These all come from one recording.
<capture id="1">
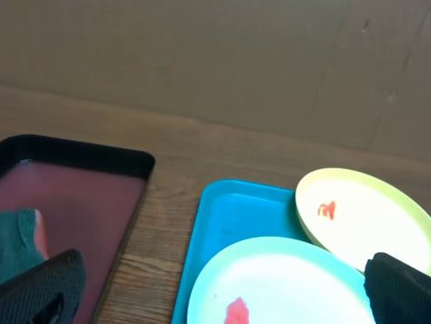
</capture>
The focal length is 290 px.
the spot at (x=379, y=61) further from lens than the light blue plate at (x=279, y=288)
Yep
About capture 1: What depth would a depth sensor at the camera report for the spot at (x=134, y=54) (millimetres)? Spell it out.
Five hundred sixty-nine millimetres
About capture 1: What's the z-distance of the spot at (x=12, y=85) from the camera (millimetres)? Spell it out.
Six hundred nineteen millimetres
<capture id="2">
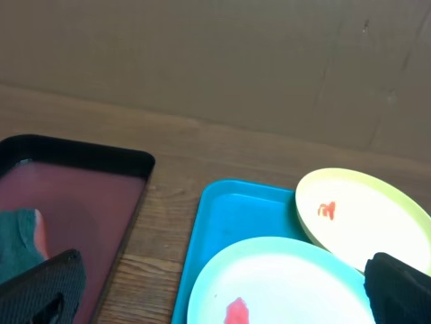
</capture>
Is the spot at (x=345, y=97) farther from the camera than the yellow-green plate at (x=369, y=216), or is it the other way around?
The spot at (x=345, y=97)
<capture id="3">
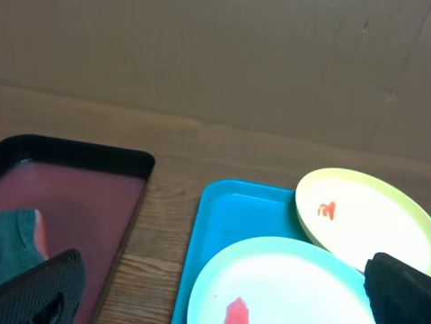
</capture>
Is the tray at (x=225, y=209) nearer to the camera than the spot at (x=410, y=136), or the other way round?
The tray at (x=225, y=209)
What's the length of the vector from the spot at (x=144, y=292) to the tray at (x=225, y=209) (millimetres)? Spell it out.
One hundred forty-five millimetres
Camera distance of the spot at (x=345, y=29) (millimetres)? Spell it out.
Five hundred seventeen millimetres
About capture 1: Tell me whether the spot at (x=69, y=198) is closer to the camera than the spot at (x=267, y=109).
Yep
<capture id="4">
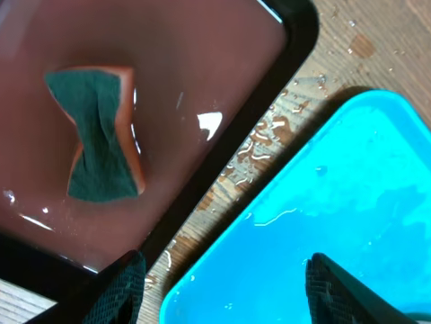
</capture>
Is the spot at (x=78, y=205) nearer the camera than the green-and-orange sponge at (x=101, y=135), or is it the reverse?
The green-and-orange sponge at (x=101, y=135)
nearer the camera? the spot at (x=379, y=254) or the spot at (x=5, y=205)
The spot at (x=5, y=205)
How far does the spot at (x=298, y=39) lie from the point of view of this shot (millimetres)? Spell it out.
Two hundred nine millimetres
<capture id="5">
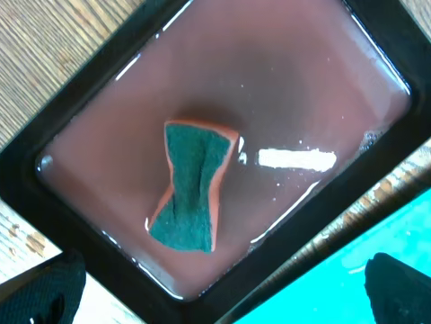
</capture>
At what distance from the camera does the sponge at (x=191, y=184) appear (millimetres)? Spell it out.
Two hundred six millimetres
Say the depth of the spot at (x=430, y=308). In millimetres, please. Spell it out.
Sixty-five millimetres
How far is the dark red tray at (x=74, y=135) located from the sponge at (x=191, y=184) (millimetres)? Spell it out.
Ninety-nine millimetres
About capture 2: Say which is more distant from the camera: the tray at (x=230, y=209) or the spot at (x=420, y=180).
The spot at (x=420, y=180)
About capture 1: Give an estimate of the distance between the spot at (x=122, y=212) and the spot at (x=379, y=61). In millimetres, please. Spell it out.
Five hundred twenty-five millimetres
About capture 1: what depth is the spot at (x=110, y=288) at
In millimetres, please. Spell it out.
Two hundred sixty-two millimetres
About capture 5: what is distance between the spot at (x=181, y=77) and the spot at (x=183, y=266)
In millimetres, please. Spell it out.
One hundred fifty-two millimetres
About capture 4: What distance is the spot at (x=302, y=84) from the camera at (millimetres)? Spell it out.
Two hundred forty-one millimetres
